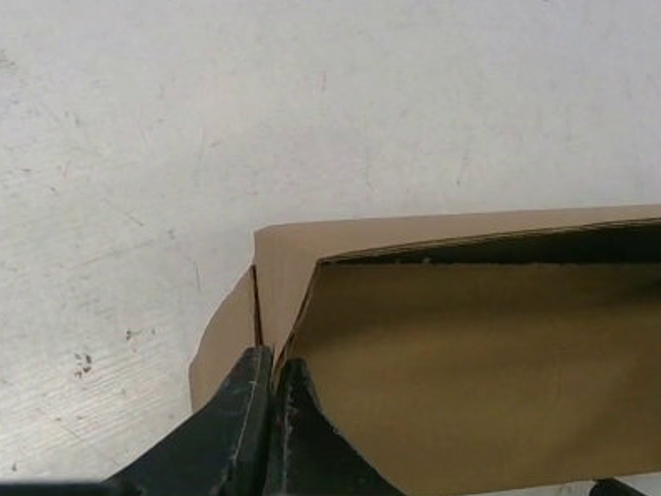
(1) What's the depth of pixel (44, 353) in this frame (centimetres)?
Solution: 30.8 cm
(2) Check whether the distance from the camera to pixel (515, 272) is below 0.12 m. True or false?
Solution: false
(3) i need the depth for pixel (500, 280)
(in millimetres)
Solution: 192 mm
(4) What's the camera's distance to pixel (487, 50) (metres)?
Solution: 0.449 m
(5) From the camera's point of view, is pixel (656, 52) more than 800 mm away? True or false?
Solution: false
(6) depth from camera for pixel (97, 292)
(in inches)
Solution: 12.8 in
